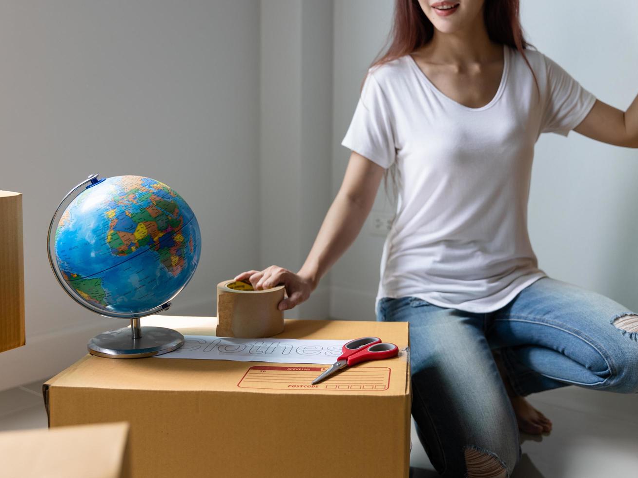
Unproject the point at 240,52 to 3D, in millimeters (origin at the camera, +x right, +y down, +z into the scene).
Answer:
(-285, -676, 2510)

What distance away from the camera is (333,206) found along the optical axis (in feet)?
5.05

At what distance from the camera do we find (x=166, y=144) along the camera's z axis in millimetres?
2283

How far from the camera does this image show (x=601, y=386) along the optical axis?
140cm

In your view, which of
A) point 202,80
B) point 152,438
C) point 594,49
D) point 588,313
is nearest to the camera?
point 152,438

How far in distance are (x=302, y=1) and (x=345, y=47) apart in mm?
231

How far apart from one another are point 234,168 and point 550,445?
4.79 ft

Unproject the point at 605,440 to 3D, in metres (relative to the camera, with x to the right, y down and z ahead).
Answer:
(0.68, 0.48, 1.65)

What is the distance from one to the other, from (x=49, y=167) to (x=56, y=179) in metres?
0.04

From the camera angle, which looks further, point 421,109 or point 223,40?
point 223,40

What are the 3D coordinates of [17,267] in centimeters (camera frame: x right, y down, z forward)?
(-50, 5, 116)

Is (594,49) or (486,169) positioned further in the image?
(594,49)

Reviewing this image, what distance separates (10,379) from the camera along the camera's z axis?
1910mm

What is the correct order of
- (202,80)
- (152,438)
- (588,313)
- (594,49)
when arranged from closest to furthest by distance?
(152,438)
(588,313)
(594,49)
(202,80)

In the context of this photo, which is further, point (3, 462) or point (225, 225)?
point (225, 225)

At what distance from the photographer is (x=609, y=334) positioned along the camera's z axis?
4.54ft

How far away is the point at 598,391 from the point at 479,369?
0.85m

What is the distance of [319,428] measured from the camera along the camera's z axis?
2.96ft

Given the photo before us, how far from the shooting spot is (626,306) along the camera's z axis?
76.8 inches

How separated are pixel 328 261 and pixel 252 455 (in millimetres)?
576

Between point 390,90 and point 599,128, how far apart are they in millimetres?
514

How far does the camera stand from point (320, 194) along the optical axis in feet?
8.67

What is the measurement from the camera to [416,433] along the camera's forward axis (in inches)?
66.4
